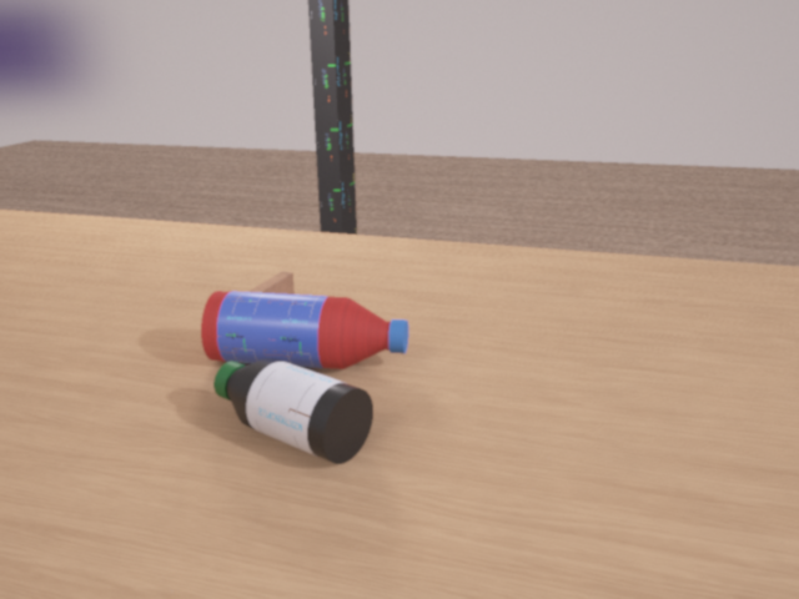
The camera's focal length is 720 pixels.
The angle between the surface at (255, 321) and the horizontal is 55°.
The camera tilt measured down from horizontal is 21°.
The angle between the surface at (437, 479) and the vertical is 90°.
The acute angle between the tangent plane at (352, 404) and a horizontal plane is 90°.
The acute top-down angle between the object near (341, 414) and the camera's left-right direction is 36°.
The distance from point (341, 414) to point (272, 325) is 15.7 cm.
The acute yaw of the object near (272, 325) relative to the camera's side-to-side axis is 10°.
